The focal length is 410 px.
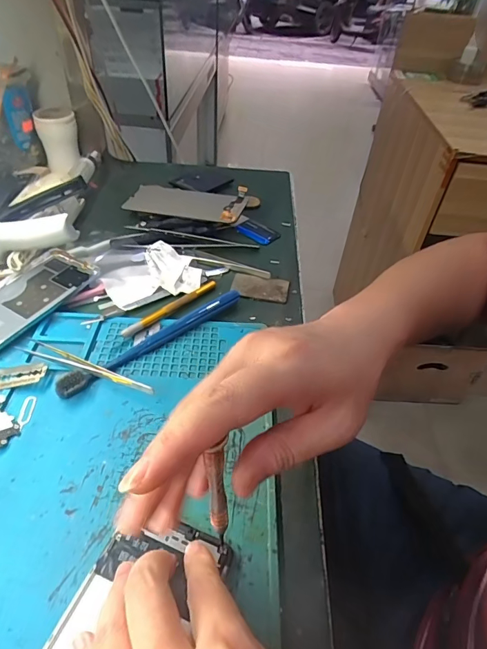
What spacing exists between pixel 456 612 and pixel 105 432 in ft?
1.118

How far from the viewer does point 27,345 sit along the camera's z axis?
35.5cm

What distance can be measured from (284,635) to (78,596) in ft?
0.378

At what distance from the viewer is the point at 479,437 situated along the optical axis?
114.5 cm

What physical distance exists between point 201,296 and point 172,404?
13.2 centimetres

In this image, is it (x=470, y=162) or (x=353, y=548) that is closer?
(x=353, y=548)

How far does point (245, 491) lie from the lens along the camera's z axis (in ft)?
0.616

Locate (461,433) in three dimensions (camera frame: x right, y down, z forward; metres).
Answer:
(0.622, 0.310, 1.159)

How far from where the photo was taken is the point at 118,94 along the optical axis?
121.2cm

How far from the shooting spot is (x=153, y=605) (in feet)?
0.562

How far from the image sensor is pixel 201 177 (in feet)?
1.955

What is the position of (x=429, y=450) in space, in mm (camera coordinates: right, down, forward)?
(517, 350, 1129)

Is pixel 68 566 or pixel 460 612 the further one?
pixel 460 612

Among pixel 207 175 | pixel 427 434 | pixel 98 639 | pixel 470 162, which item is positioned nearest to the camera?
pixel 98 639

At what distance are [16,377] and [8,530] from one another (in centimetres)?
12.0

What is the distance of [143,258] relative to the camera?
446mm

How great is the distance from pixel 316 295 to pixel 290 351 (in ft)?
4.586

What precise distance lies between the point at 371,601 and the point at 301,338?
373mm

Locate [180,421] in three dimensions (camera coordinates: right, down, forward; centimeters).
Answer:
(-2.5, 3.8, 15.9)

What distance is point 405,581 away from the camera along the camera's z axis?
425 mm

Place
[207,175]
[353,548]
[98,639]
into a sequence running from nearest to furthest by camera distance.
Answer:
1. [98,639]
2. [353,548]
3. [207,175]

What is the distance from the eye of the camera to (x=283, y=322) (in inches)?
16.03
